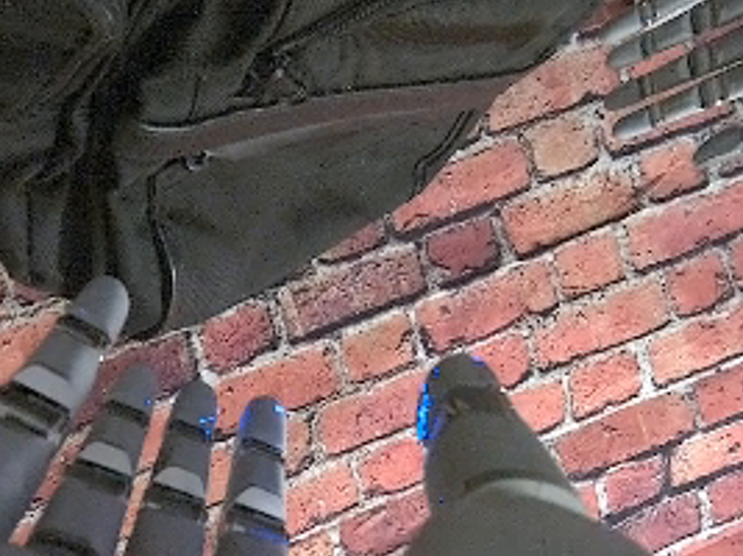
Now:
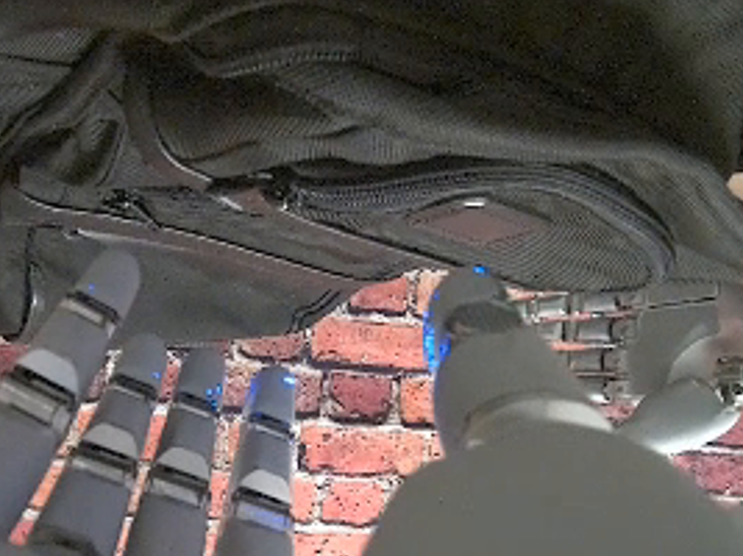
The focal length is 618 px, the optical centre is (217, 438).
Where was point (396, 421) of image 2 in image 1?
[510, 257]
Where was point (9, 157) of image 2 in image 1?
[115, 84]
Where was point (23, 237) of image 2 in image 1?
[145, 193]
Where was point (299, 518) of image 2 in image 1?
hidden
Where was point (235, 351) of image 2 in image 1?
[316, 264]
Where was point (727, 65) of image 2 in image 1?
out of view
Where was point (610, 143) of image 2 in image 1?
out of view
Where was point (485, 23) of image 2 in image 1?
out of view
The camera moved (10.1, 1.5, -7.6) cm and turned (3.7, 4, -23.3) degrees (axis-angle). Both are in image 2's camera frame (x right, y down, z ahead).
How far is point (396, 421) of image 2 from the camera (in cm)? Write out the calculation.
In image 1: (510, 257)
Lens distortion: small, but non-square pixels can throw off triangulation
Depth by eye ~ 86.7 cm
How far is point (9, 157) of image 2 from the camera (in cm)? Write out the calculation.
In image 1: (115, 84)
Lens distortion: small, but non-square pixels can throw off triangulation
Depth by eye ~ 31.7 cm
